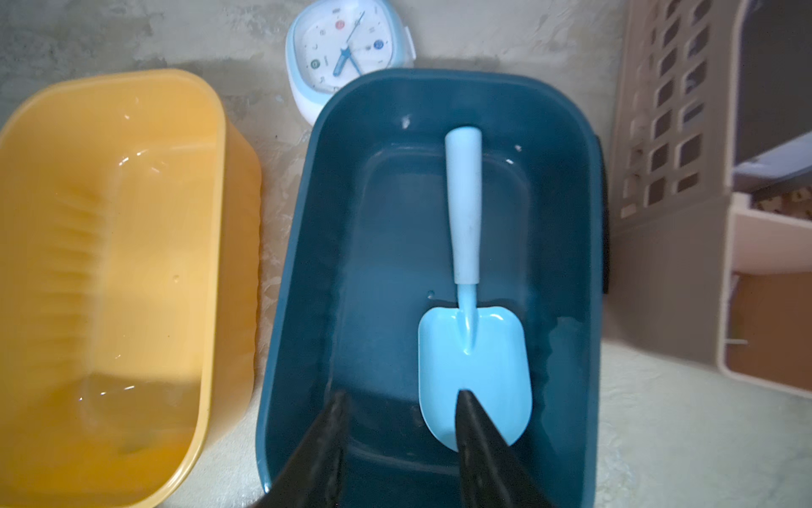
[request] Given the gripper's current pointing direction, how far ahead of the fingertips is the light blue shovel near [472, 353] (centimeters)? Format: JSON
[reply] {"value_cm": 8.1}
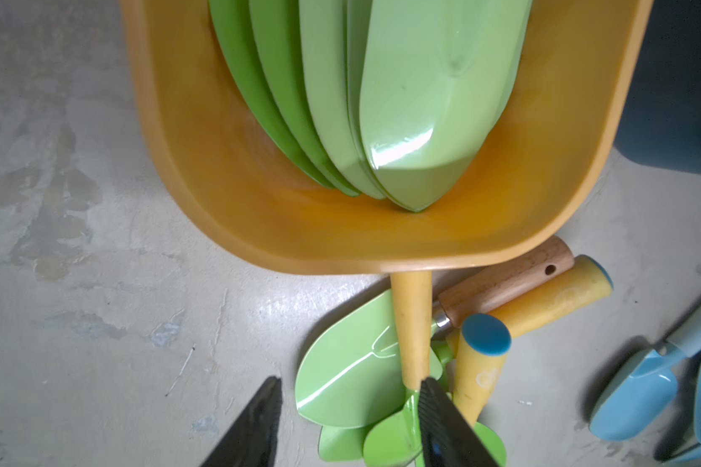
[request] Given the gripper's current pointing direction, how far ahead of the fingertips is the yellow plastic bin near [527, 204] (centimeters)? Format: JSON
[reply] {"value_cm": 5.5}
